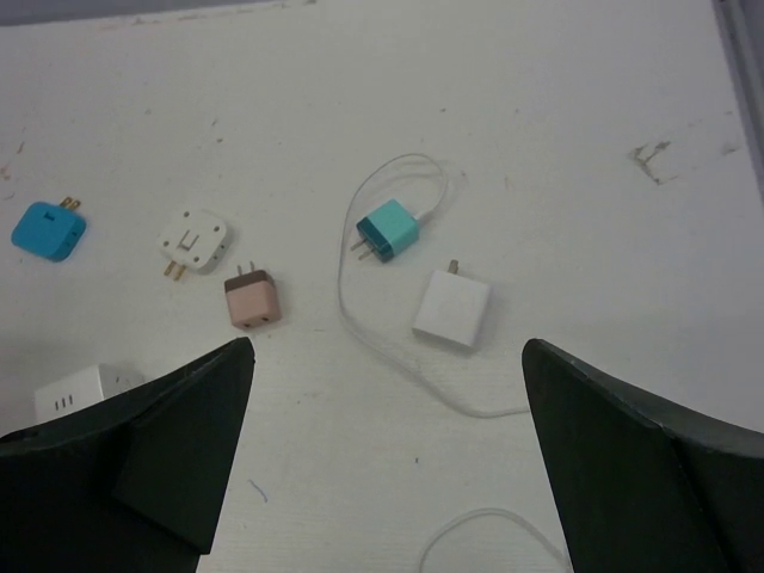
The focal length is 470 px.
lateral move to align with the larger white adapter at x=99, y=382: Left by 26 centimeters.
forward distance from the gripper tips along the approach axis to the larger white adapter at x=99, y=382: 12 centimeters.
